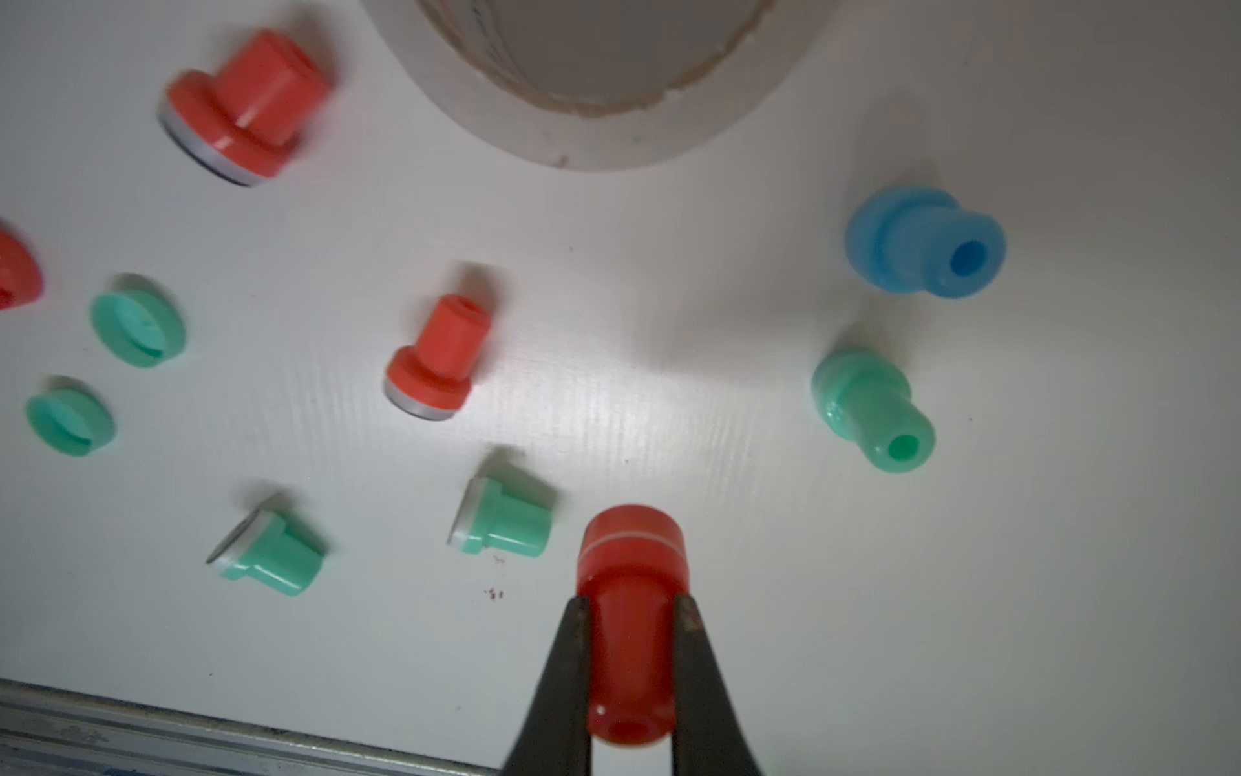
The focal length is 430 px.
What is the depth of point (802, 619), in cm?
19.5
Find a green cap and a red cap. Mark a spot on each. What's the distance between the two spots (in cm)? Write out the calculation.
Green cap: at (859, 389), depth ≈ 13.2 cm
Red cap: at (631, 561), depth ≈ 9.1 cm
Difference in the image plane ≈ 7.7 cm
Depth difference = 13.2 - 9.1 = 4.1 cm
Distance = √(difference in the image plane² + depth difference²) = √(7.7² + 4.1²) = 8.7 cm
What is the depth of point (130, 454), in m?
0.185
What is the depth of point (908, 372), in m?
0.149
